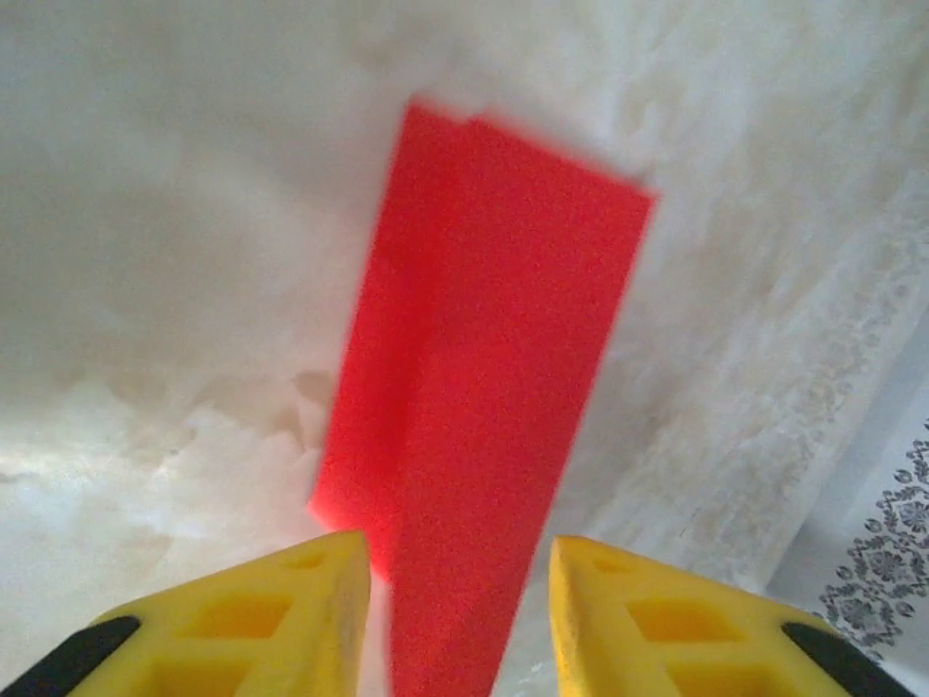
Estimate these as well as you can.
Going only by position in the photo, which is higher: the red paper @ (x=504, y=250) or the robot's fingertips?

the red paper @ (x=504, y=250)

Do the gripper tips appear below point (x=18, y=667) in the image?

no

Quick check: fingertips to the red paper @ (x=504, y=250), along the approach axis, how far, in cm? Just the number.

7.0

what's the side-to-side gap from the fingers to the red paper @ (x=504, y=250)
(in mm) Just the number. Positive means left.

-11

